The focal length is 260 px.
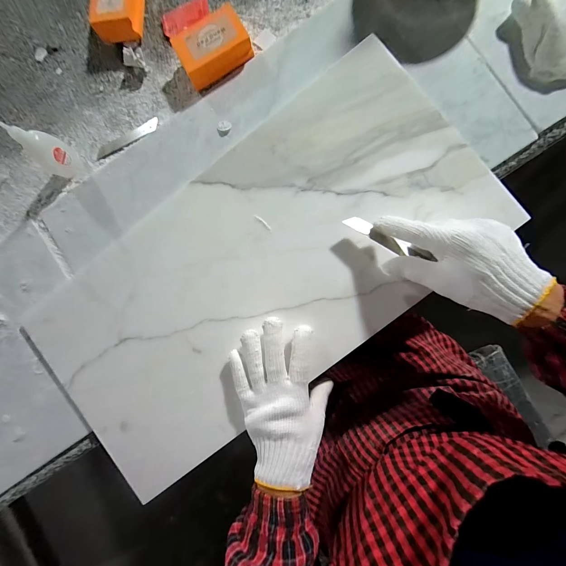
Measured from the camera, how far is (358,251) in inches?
13.04

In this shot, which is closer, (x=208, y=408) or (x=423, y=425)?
(x=423, y=425)

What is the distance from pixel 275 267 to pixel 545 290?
26.5 cm

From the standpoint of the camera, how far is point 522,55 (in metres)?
0.328

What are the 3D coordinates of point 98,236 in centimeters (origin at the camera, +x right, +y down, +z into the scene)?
(-25.7, -6.5, 36.5)

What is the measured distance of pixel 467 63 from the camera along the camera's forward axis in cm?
33.5

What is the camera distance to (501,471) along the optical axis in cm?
15.7

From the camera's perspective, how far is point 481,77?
33.1 centimetres

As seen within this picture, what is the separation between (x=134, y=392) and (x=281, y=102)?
0.436 meters

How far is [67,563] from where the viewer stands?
117.9cm

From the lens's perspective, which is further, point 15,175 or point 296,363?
point 15,175

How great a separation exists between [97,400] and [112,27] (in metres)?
0.505

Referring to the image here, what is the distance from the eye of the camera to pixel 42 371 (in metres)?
0.370

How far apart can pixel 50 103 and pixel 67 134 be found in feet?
0.196

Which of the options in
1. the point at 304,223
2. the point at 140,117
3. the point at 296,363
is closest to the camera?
the point at 296,363

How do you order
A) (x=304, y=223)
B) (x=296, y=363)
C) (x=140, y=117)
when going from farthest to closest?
(x=140, y=117) → (x=304, y=223) → (x=296, y=363)

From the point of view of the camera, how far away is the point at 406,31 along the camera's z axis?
1.105 feet

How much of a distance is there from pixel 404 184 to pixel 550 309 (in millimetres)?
195

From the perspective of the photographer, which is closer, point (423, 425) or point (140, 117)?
point (423, 425)

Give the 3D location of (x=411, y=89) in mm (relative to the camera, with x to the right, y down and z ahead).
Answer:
(162, -244, 330)

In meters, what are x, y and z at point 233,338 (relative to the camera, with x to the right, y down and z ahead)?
(-0.063, 0.072, 0.338)

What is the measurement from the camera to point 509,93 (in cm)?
33.1

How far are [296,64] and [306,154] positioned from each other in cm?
12.2
